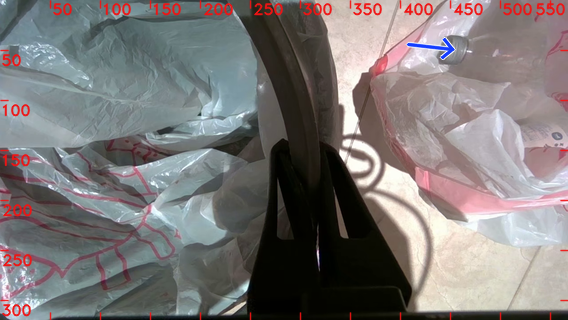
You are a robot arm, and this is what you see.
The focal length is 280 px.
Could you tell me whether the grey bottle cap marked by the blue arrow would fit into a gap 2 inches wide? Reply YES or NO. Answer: YES
